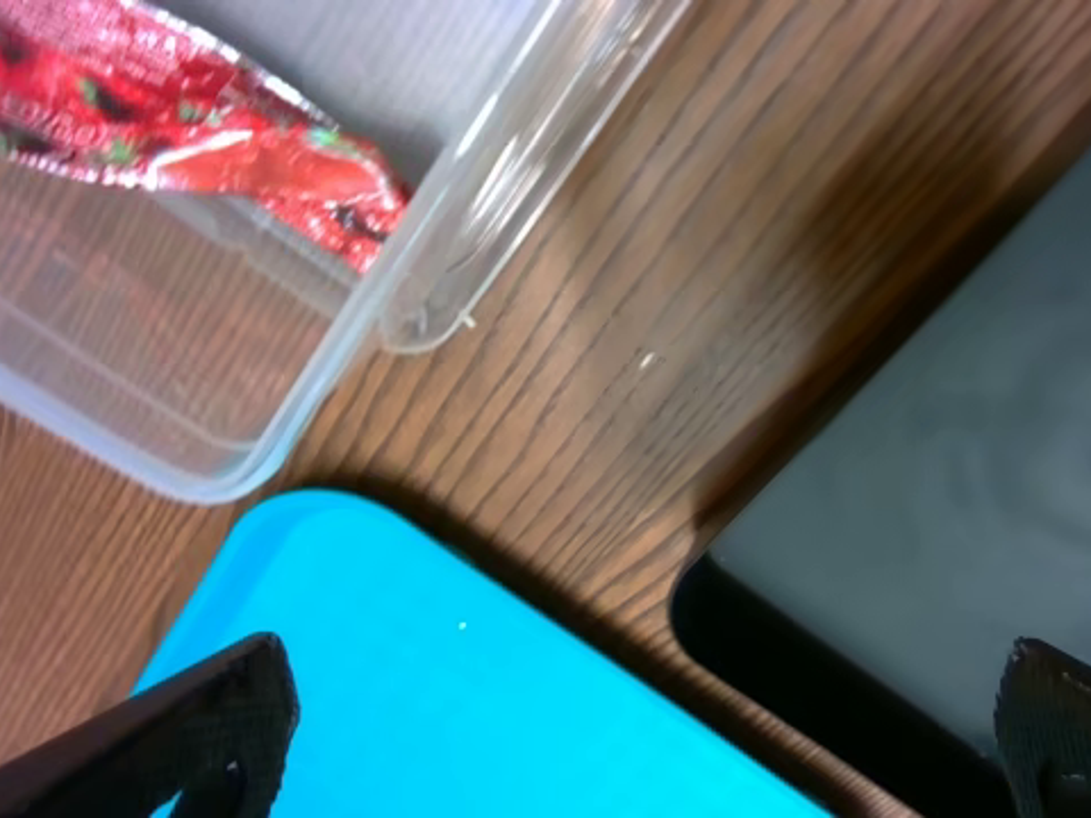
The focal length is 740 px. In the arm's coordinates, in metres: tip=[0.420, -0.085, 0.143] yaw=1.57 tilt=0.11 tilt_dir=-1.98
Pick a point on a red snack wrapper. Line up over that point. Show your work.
Red snack wrapper: at (89, 87)
Spot straight below the gripper: (692, 340)
Gap right in the image ≈ -0.156 m
Gap up in the image ≈ 0.074 m
Image right, in the arm's axes = (cos(yaw), sin(yaw)) = (cos(1.57), sin(1.57)) = (0.001, 1.000)
Image up, in the arm's axes = (-sin(yaw), cos(yaw)) = (-1.000, 0.001)
Move = gap right * image right + gap up * image up = -0.156 * (0.001, 1.000) + 0.074 * (-1.000, 0.001) = (-0.074, -0.156) m
Target = tip + move = (0.420, -0.085) + (-0.074, -0.156) = (0.346, -0.241) m
Distance to move = sqrt((-0.074)^2 + (-0.156)^2) = 0.173 m
Lined up before the move (within 0.02 m)? 0.173 >= 0.02, so no
